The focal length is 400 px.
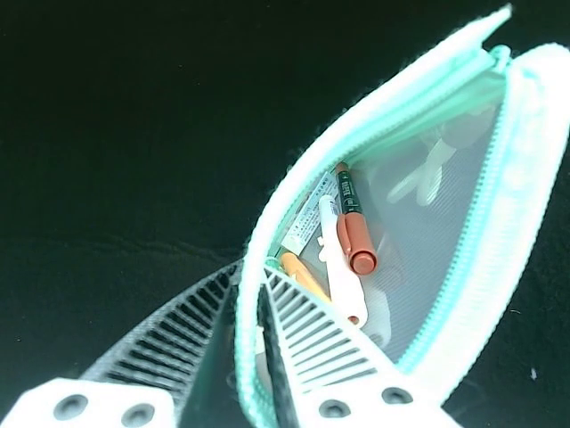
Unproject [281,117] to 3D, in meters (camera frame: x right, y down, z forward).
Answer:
(-0.002, -0.066, 0.275)

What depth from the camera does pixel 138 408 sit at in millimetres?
73

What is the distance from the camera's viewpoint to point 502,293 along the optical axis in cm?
10.4

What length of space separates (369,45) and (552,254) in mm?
174

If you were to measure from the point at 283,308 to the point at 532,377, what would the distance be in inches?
8.33

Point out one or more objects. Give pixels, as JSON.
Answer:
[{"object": "white pen", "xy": [337, 259]}, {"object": "brown pen", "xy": [356, 236]}]

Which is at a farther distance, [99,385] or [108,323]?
[108,323]

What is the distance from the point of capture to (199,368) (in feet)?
0.294

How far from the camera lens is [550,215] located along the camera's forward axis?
0.800 ft

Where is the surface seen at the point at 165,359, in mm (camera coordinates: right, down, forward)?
(-27, 33, 91)

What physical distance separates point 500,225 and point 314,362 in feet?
0.192

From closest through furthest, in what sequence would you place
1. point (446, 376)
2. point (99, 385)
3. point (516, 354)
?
point (99, 385) → point (446, 376) → point (516, 354)

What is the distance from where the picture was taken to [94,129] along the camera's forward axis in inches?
11.76

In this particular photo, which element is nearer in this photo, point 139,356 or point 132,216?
point 139,356

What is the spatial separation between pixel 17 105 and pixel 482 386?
38.5 centimetres

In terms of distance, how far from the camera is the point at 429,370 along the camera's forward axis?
10.8cm

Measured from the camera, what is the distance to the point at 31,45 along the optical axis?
1.027 ft

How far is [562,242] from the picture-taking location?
0.242 metres
